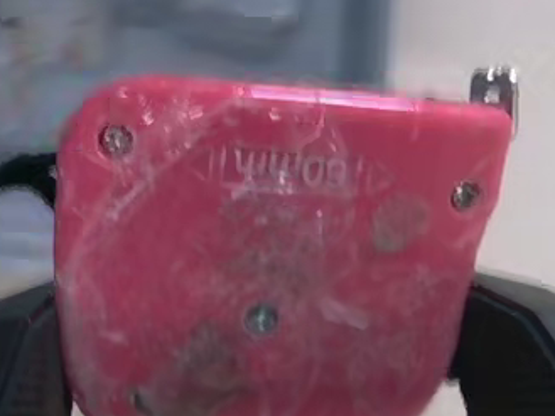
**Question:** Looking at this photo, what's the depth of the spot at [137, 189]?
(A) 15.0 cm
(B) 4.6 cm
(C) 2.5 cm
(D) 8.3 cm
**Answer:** D

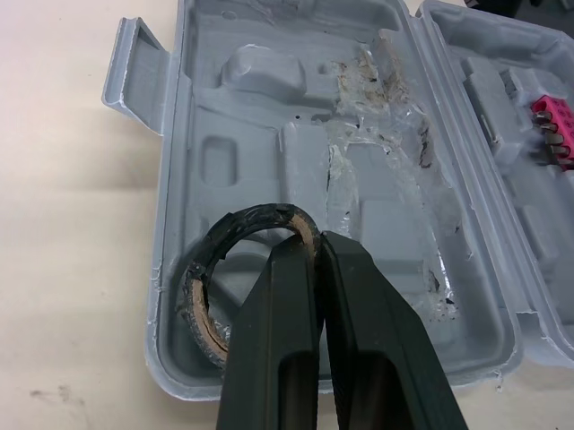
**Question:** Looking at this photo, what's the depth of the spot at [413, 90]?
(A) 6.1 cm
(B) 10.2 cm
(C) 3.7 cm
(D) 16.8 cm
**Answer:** D

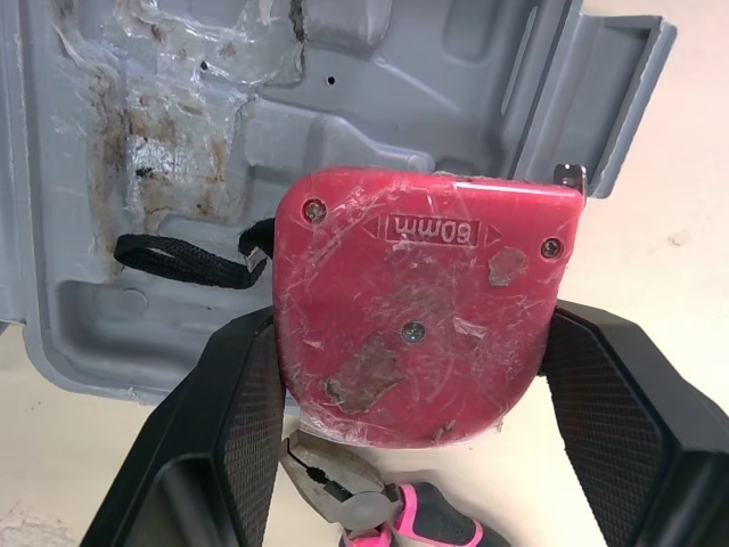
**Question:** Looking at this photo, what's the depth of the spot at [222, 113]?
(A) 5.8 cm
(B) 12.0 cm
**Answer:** B

